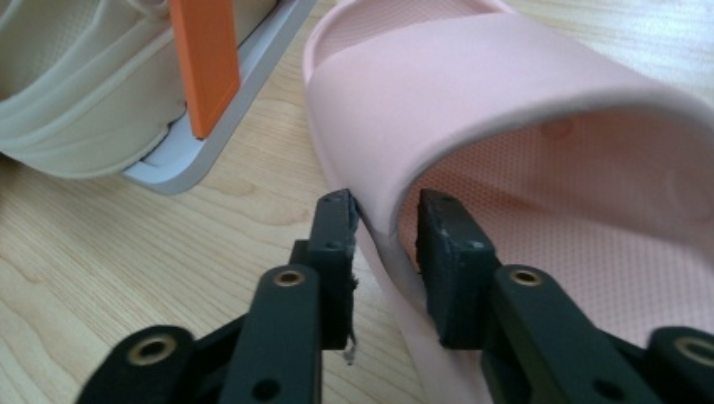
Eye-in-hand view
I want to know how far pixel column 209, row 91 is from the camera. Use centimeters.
18.0 cm
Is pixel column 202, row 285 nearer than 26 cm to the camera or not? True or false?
true
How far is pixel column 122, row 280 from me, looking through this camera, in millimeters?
179 mm
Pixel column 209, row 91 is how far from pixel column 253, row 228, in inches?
2.8 in
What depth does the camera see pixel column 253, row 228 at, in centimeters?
17.3 cm
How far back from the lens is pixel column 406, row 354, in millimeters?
135 mm
